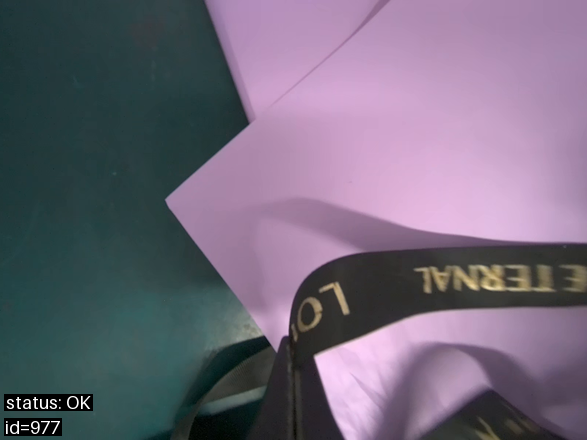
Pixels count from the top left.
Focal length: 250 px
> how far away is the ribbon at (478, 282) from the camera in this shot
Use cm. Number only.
12.0
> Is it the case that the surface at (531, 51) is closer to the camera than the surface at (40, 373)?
yep
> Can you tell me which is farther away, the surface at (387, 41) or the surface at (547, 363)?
surface at (547, 363)
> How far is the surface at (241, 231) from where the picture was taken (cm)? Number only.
12.9
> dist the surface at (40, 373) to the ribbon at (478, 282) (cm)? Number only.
23.0
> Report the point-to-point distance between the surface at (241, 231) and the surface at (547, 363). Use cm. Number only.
16.9
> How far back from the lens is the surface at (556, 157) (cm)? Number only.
10.8
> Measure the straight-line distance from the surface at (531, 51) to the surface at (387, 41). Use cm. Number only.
6.0
